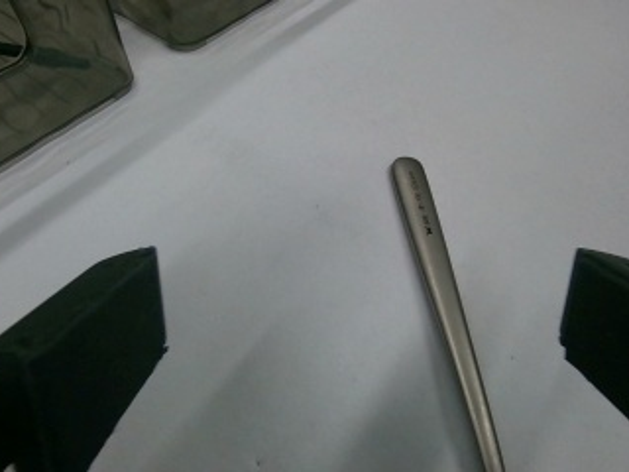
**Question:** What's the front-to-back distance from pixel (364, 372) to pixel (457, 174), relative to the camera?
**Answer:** Depth difference is 4.5cm.

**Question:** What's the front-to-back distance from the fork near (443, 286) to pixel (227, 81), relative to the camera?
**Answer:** Depth difference is 5.4cm.

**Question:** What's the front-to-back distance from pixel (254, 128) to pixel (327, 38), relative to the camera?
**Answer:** Depth difference is 3.7cm.

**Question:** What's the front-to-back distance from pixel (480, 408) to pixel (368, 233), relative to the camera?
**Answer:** Depth difference is 3.4cm.

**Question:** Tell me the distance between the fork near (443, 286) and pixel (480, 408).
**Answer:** The distance is about 3.7cm.

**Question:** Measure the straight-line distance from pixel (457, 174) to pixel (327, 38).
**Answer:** They're about 10.0cm apart.

